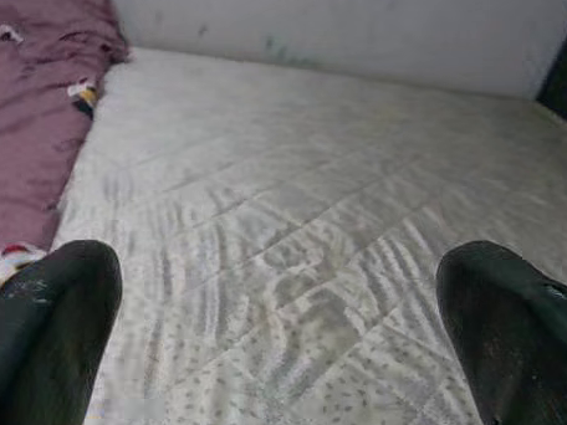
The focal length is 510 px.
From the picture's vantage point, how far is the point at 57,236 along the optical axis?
0.637 metres

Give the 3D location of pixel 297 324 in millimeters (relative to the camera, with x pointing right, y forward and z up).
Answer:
(16, 596, -134)

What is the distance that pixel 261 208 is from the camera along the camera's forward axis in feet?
2.597

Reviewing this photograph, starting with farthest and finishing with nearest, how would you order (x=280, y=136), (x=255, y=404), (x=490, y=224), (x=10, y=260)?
(x=280, y=136) → (x=490, y=224) → (x=10, y=260) → (x=255, y=404)

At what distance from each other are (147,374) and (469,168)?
82.6 cm

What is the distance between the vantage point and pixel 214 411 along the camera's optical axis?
0.475 m

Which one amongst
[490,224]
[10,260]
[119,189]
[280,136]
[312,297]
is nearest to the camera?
[10,260]

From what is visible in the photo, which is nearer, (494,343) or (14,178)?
(494,343)

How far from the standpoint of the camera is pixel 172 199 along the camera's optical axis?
2.498ft

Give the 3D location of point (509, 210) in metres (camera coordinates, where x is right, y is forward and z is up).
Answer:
(0.413, 0.960, 0.002)

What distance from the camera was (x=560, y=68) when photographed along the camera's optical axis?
151.3 cm

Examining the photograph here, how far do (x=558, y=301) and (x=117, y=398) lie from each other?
468 millimetres

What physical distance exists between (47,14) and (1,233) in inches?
28.24

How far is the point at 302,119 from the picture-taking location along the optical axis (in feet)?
3.680

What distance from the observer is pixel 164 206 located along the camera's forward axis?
742mm

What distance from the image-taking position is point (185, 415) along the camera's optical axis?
1.526ft

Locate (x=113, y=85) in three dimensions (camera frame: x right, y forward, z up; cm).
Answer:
(-36.5, 107.5, 27.2)

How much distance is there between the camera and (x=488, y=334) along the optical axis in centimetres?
8.6

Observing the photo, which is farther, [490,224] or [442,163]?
[442,163]

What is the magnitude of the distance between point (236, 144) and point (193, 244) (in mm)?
323

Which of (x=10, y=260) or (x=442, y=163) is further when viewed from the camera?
(x=442, y=163)

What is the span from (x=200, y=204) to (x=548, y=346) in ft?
2.348

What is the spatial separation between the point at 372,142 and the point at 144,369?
74.4 cm
